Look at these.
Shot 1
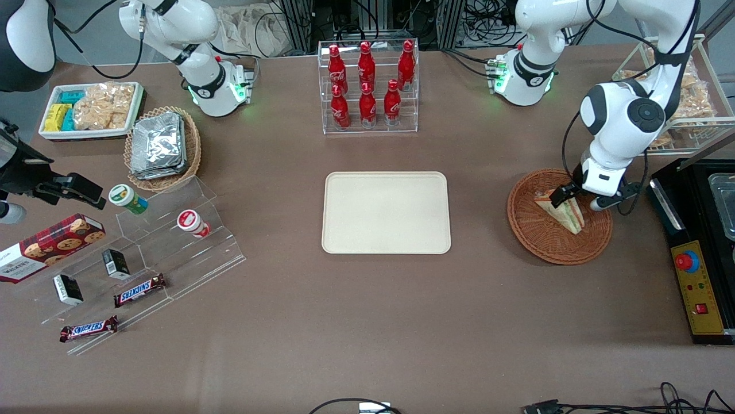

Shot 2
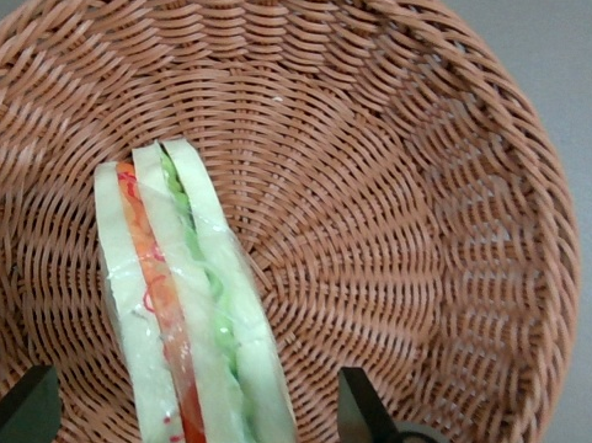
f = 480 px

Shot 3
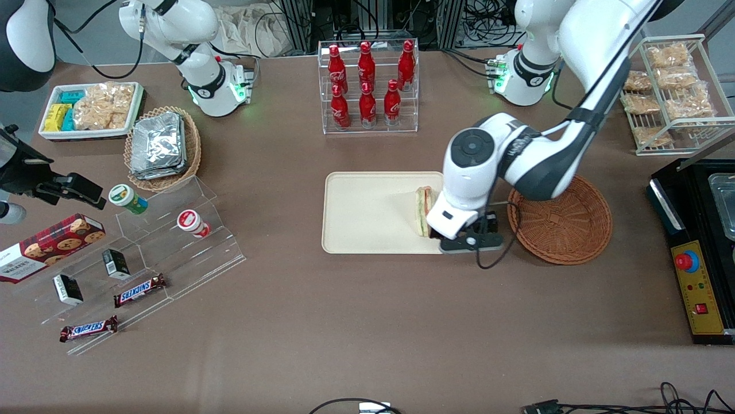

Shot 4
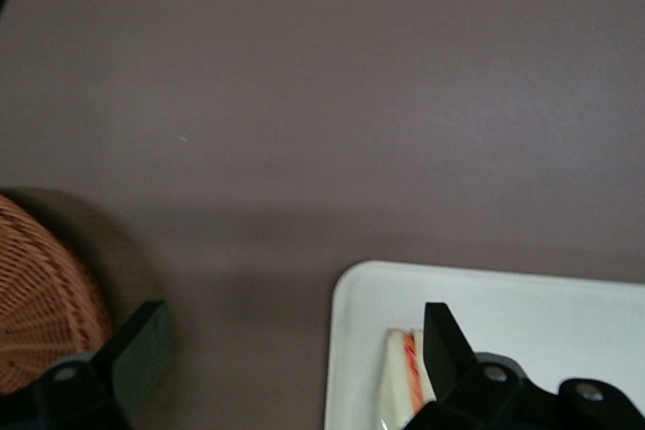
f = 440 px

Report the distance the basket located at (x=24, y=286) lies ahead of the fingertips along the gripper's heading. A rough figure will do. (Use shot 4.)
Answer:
approx. 195mm
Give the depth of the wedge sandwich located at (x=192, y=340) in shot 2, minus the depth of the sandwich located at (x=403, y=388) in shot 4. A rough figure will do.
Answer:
-170mm
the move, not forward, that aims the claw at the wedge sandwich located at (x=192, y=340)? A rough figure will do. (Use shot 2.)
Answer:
2mm left / 16mm up
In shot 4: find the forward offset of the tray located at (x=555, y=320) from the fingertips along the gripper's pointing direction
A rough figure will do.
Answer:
approx. 154mm
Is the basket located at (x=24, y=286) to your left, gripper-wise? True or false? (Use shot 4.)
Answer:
true
